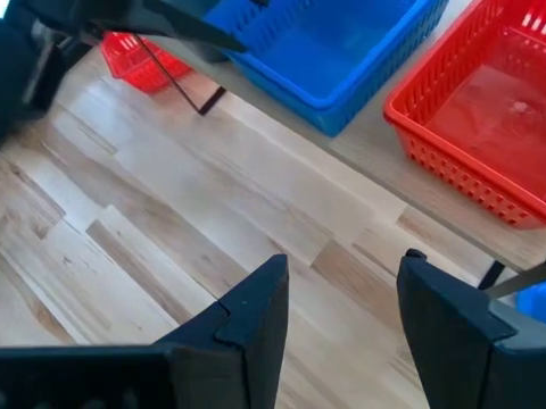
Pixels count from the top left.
Check whether the distance from the camera to pixel (67, 166) is below 1200 millimeters. True or false? True.
Depth to pixel (493, 392), please. In millimetres, please. Leave out the unit. 56
the depth at the red basket at (531, 126)? In millimetres, please. Leave out the unit. 220
Identify the one closer to the camera: pixel (311, 182) or pixel (422, 343). pixel (422, 343)
depth from camera for pixel (378, 214)
In millimetres, please. Leave out the unit. 390
